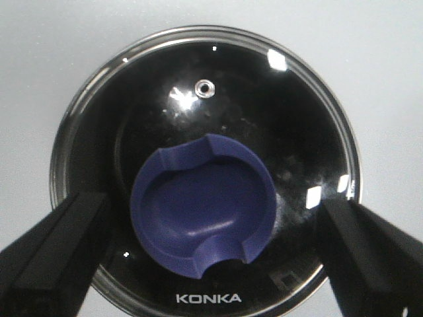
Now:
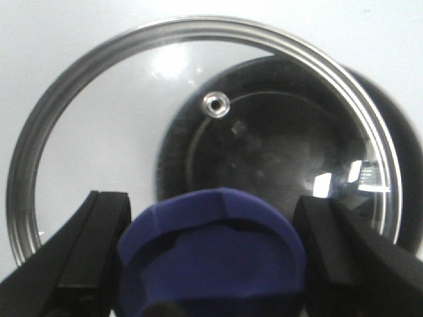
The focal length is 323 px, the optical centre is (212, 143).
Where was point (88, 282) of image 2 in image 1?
on the gripper
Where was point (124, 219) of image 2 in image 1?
on the gripper
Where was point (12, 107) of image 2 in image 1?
out of view
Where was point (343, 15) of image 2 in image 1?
out of view
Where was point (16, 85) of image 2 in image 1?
out of view
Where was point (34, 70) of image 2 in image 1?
out of view
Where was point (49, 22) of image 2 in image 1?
out of view
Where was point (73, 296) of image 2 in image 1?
on the gripper
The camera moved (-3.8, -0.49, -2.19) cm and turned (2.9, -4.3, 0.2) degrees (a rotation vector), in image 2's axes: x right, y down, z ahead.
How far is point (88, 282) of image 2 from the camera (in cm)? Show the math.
In image 1: it moves with the camera, so can't triangulate
Depth by eye ≈ 7.2 cm
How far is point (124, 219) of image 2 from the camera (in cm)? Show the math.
In image 1: it moves with the camera, so can't triangulate
Depth by eye ≈ 10.0 cm
